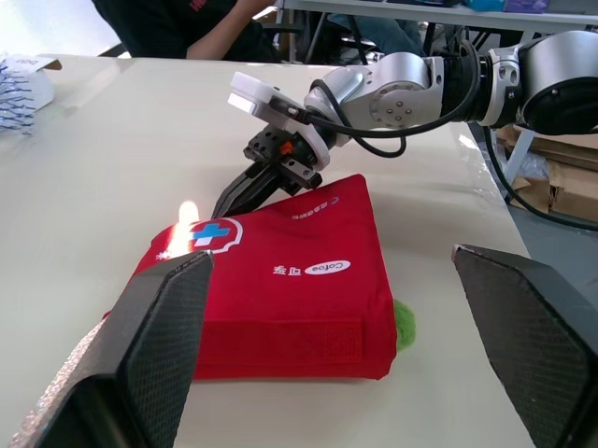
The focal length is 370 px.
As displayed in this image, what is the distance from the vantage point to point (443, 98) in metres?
0.315

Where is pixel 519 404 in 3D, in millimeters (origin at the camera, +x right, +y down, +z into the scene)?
(45, 37, 75)

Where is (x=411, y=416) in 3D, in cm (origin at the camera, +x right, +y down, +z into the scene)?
(6.6, 11.4, 21.6)

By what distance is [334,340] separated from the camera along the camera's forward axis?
0.667 feet

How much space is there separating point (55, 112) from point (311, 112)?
0.400 metres

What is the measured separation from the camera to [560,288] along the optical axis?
68mm

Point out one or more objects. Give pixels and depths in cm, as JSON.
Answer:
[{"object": "pouch", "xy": [281, 281], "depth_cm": 22.2}]

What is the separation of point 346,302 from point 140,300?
0.494ft

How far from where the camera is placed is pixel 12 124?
1.517 feet

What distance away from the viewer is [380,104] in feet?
1.052

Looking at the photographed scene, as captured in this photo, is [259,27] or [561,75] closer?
[561,75]

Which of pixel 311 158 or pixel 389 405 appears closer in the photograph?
pixel 389 405

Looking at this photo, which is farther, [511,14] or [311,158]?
[511,14]

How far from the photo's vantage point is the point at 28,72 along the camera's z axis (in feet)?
1.622

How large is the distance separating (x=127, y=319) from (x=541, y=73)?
13.59 inches

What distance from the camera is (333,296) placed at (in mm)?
211

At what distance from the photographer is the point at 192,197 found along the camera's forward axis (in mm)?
360

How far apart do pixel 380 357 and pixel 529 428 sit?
0.137 meters
